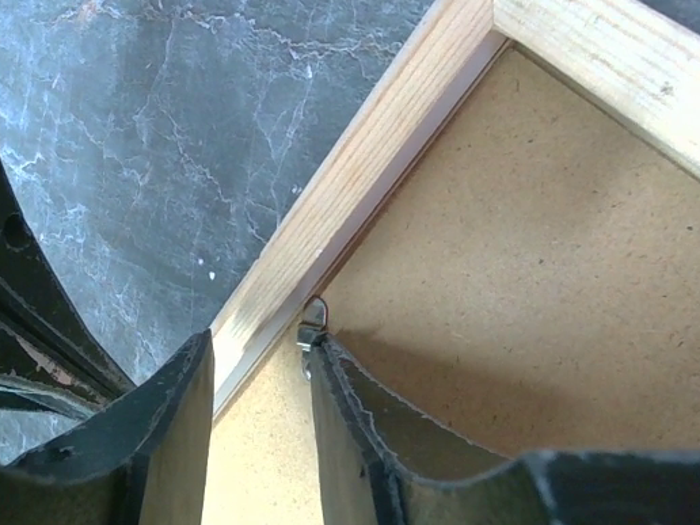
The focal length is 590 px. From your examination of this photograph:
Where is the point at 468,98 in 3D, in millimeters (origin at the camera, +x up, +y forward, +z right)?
(36, 134, 25)

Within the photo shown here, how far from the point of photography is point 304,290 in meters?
0.152

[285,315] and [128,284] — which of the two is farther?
[128,284]

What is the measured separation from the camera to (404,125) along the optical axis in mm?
134

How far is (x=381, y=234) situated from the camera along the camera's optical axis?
0.146 m

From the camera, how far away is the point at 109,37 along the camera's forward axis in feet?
0.746

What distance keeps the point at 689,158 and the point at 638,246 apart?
0.017 meters

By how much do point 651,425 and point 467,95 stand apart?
0.075m

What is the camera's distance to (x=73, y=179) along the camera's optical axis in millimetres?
245

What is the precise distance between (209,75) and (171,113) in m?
0.022

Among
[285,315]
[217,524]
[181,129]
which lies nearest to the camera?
[285,315]

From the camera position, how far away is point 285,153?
17.5 cm

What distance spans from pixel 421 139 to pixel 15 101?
236 mm

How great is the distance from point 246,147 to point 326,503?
0.370 feet

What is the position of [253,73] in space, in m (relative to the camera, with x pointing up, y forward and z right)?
(0.059, 0.182, -0.031)

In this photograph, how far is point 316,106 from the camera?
0.169 meters

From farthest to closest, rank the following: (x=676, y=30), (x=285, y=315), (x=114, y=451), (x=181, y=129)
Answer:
(x=181, y=129) → (x=285, y=315) → (x=676, y=30) → (x=114, y=451)

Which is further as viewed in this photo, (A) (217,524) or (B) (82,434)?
(A) (217,524)

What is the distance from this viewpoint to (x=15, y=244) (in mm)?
130

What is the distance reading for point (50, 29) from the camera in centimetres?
25.4

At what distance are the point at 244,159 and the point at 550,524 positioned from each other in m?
0.164

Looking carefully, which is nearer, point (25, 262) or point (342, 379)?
point (342, 379)

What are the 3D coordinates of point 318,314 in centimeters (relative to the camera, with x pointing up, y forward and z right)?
(-1.4, 15.5, -0.9)
